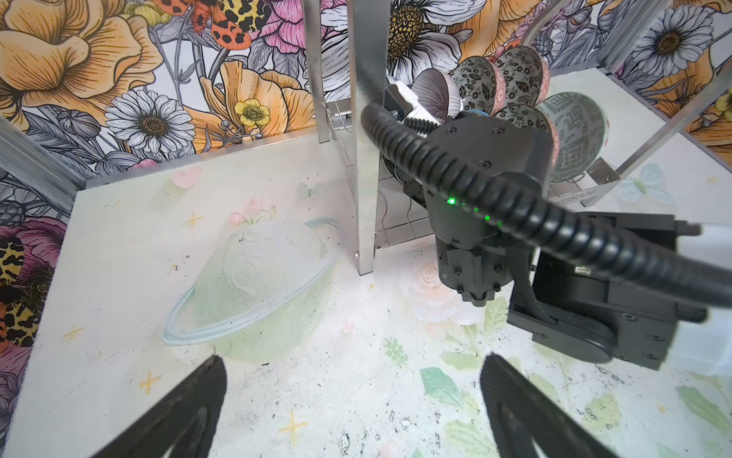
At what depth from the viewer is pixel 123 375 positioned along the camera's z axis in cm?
32.0

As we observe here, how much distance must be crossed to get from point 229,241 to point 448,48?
522mm

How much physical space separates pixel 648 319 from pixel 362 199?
0.186 m

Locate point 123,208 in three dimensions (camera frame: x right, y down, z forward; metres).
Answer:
(-0.416, -0.034, 0.434)

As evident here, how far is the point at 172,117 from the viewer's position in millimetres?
449

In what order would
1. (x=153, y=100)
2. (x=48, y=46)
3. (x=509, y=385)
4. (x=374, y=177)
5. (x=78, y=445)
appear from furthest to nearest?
1. (x=153, y=100)
2. (x=48, y=46)
3. (x=78, y=445)
4. (x=374, y=177)
5. (x=509, y=385)

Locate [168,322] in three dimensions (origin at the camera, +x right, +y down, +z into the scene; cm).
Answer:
(-26.7, 11.8, 35.0)

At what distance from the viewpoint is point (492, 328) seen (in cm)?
35.4

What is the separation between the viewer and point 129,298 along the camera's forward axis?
0.364m

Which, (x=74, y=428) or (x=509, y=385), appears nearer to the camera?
(x=509, y=385)

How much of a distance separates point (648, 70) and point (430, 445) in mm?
855

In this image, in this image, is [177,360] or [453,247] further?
[177,360]

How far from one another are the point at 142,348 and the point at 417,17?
2.055 ft

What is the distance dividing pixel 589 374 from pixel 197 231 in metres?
0.568

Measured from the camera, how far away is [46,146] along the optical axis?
0.417 meters

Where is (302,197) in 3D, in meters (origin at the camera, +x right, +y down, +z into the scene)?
(-0.111, -0.051, 0.450)

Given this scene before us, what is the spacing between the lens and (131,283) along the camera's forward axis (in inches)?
14.70

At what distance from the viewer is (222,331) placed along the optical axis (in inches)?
13.63

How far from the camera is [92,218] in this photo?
1.389ft

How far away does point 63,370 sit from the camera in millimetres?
320

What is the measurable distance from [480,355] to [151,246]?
19.60 inches

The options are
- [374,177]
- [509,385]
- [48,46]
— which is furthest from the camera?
[48,46]

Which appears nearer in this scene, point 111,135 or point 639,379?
point 639,379
